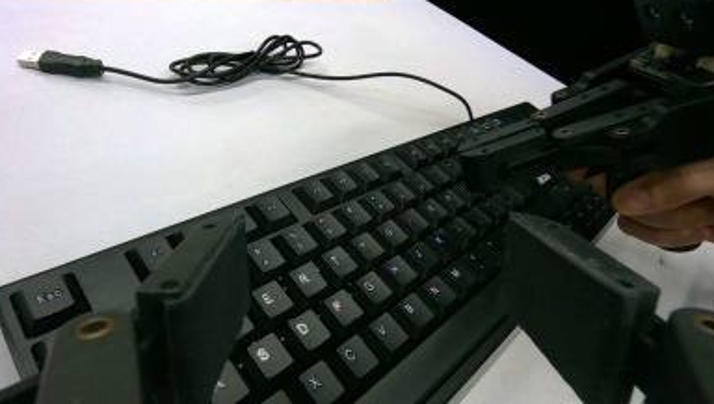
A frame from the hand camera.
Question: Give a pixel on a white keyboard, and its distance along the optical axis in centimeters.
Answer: I'd need a view that shows the white keyboard, and this one doesn't.

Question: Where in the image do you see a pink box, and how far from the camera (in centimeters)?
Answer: I can't answer that: there isn't a pink box in the photo.

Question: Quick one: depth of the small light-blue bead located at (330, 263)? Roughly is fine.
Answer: There isn't a small light-blue bead in this view.

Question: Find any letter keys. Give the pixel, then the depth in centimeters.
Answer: (372, 257), 20 cm

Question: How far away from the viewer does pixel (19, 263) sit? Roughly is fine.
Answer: 16 cm

